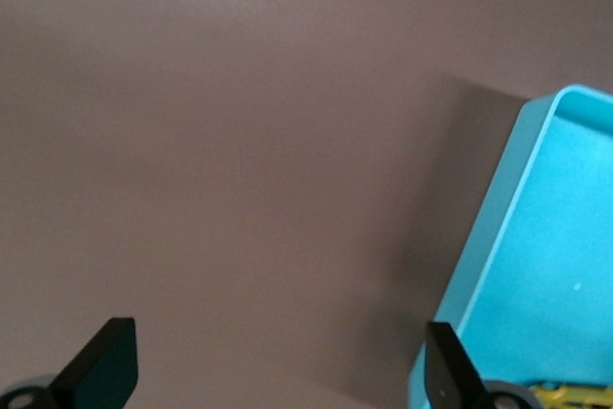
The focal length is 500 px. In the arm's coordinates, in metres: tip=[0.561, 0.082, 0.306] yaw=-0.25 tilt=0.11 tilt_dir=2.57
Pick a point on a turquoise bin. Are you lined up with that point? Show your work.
Turquoise bin: at (588, 279)
Where the gripper would land: (336, 188)
Gap right in the image: about 0.234 m
Gap up in the image: about -0.086 m
Image right, in the arm's axes = (cos(yaw), sin(yaw)) = (cos(-0.25), sin(-0.25)) = (0.969, -0.247)
Image up, in the arm's axes = (-sin(yaw), cos(yaw)) = (0.247, 0.969)
Move = gap right * image right + gap up * image up = 0.234 * (0.969, -0.247) + (-0.086) * (0.247, 0.969) = (0.206, -0.141) m
Goal = tip + move = (0.561, 0.082) + (0.206, -0.141) = (0.767, -0.059) m
Distance to move = sqrt(0.206^2 + (-0.141)^2) = 0.250 m
Lined up (within 0.02 m)? 0.250 >= 0.02, so no
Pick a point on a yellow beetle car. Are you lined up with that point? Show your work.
Yellow beetle car: at (567, 400)
Where the gripper would land: (336, 188)
Gap right in the image: about 0.215 m
Gap up in the image: about -0.200 m
Image right, in the arm's axes = (cos(yaw), sin(yaw)) = (cos(-0.25), sin(-0.25)) = (0.969, -0.247)
Image up, in the arm's axes = (-sin(yaw), cos(yaw)) = (0.247, 0.969)
Move = gap right * image right + gap up * image up = 0.215 * (0.969, -0.247) + (-0.200) * (0.247, 0.969) = (0.159, -0.247) m
Goal = tip + move = (0.561, 0.082) + (0.159, -0.247) = (0.720, -0.165) m
Distance to move = sqrt(0.159^2 + (-0.247)^2) = 0.294 m
Lined up (within 0.02 m)? 0.294 >= 0.02, so no
